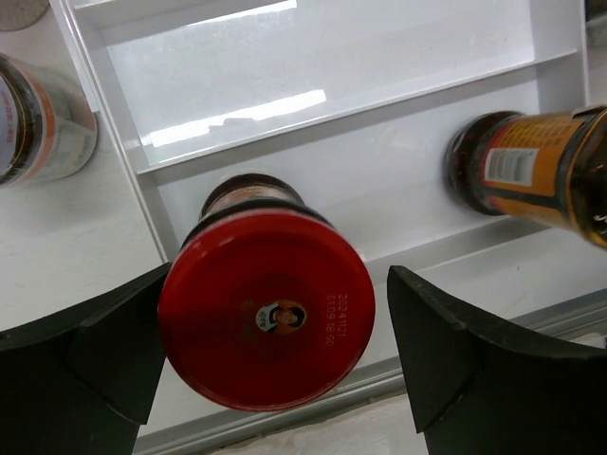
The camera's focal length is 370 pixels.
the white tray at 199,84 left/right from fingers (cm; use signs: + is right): -5.2
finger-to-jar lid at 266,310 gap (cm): 4.7
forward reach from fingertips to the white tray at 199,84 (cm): 12.3
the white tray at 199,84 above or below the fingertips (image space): above
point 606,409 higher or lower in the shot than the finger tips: lower
